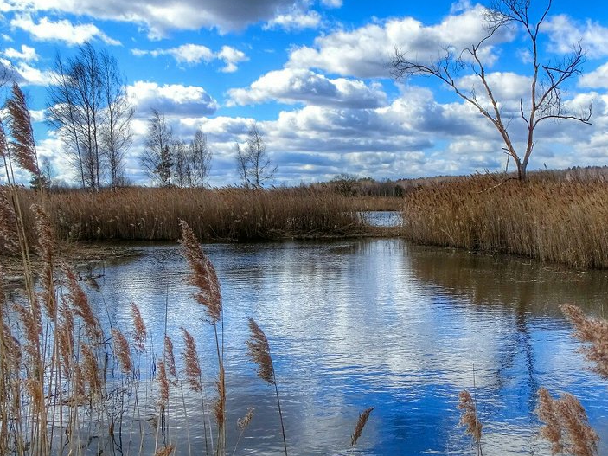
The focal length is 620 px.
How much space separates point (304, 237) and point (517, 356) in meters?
11.5

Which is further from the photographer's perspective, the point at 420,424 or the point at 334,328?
the point at 334,328

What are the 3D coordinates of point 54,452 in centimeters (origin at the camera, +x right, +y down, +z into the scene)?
(-119, 107, 301)

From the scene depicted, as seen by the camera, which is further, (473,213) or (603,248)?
(473,213)

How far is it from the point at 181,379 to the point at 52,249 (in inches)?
82.6

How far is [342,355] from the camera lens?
181 inches

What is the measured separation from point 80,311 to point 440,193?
11.3 meters

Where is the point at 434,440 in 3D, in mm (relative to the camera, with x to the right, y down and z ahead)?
(630, 1026, 3024)

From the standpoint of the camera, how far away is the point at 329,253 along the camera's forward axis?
1214 cm

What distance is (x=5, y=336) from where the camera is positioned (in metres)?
2.59

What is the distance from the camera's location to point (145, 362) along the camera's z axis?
4.43 meters

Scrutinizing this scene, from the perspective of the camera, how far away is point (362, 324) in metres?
5.67

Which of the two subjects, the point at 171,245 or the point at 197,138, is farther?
the point at 197,138

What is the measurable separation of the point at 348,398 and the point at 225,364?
3.67 ft

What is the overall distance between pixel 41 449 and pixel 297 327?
3.30m

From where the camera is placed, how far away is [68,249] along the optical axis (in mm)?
9987

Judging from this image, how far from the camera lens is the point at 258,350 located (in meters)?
2.30

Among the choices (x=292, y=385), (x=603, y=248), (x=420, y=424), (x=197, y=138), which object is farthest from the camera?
(x=197, y=138)

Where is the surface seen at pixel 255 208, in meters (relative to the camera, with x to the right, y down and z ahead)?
(-1.20, -0.47, 15.41)

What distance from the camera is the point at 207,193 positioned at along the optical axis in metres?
15.9

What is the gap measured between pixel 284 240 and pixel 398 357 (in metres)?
11.0

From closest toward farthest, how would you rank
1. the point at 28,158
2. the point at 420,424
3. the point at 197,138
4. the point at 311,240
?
the point at 28,158 → the point at 420,424 → the point at 311,240 → the point at 197,138

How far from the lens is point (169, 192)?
16175 millimetres
